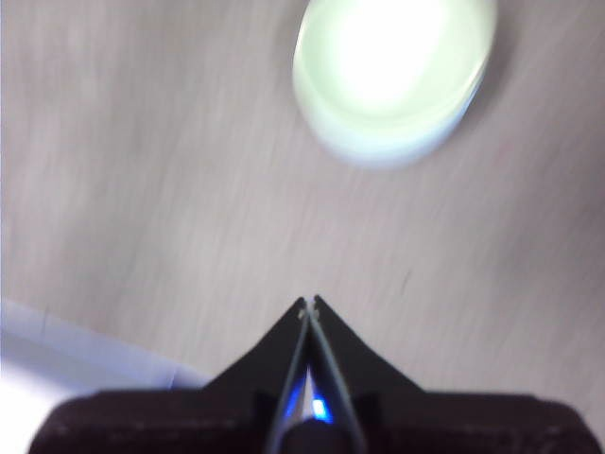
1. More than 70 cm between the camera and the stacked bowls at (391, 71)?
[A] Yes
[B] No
[B]
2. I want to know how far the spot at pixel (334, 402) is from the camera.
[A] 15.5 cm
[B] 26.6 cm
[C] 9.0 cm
[C]
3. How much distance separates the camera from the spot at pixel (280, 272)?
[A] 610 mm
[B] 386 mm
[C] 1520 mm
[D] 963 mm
[B]
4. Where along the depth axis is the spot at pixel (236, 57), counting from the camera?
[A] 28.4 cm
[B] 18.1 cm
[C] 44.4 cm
[C]
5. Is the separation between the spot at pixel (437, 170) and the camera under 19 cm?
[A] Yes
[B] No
[B]
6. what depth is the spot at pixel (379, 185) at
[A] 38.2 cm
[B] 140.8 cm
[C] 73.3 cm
[A]
